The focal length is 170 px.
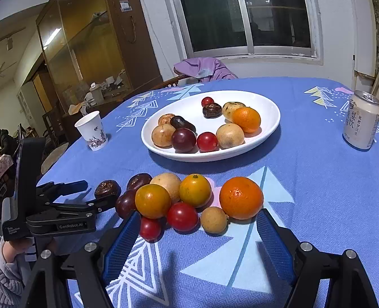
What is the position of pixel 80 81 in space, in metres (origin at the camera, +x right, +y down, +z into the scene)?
(-1.141, -0.771, 1.453)

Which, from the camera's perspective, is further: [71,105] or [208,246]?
[71,105]

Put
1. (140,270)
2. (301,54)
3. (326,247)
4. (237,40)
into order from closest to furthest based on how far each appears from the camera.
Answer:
(326,247) → (140,270) → (301,54) → (237,40)

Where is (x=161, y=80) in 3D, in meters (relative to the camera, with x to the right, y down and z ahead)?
(-0.257, -0.679, 1.491)

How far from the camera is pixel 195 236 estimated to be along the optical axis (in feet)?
0.559

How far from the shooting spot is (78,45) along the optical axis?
1.114 metres

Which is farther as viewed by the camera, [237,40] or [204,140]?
[237,40]

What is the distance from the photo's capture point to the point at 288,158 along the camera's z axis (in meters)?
0.223

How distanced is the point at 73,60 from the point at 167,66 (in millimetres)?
956

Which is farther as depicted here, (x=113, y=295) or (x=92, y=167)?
(x=92, y=167)

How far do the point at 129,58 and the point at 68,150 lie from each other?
3.159ft

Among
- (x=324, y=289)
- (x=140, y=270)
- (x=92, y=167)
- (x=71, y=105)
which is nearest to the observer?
(x=324, y=289)

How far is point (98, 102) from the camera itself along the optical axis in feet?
4.127

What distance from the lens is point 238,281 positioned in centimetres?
12.0

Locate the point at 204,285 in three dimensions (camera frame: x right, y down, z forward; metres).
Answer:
(0.012, 0.118, 0.125)

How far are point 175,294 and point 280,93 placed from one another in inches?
19.00

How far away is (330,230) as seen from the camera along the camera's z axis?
0.124 meters

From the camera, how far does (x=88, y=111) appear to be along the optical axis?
1295mm

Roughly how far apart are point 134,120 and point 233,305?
1.598ft

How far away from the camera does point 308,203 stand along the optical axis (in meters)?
0.159

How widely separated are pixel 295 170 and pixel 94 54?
1.614 m

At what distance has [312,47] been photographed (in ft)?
3.042

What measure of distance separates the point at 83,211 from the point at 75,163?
275mm
